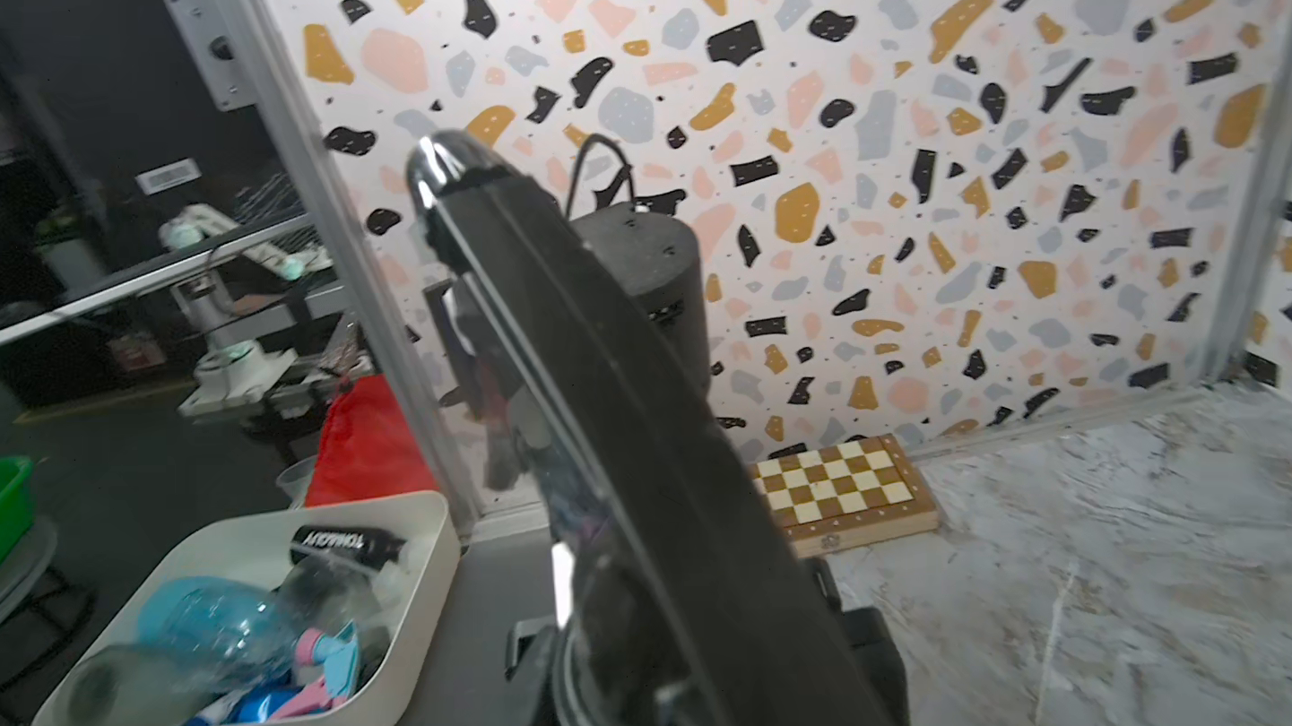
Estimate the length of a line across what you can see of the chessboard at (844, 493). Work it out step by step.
Real span ≈ 11.8 cm
Edges: (834, 446), (856, 546)
Span in the image = sqrt((856 - 834)^2 + (546 - 446)^2) = 102 px
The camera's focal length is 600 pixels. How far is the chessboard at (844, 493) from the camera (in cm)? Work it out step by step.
Depth = focal length * real span / span in the image = 600 * 11.8 / 102 = 69.4 cm
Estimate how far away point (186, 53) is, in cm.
63.4
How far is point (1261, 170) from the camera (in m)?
0.683
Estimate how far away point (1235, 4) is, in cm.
61.8
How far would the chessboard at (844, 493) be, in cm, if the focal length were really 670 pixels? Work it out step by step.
Depth = focal length * real span / span in the image = 670 * 11.8 / 102 = 77.5 cm
